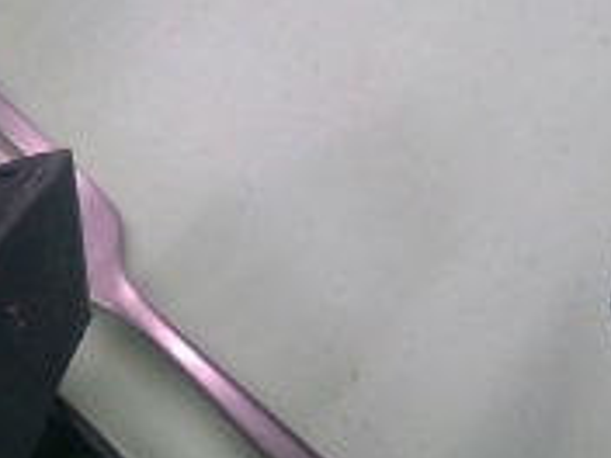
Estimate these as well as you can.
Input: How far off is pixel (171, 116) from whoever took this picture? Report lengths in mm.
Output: Estimated at 145 millimetres.
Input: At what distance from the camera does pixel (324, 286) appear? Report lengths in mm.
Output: The camera is 139 millimetres from pixel (324, 286).
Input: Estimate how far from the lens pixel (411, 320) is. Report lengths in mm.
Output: The camera is 139 millimetres from pixel (411, 320).
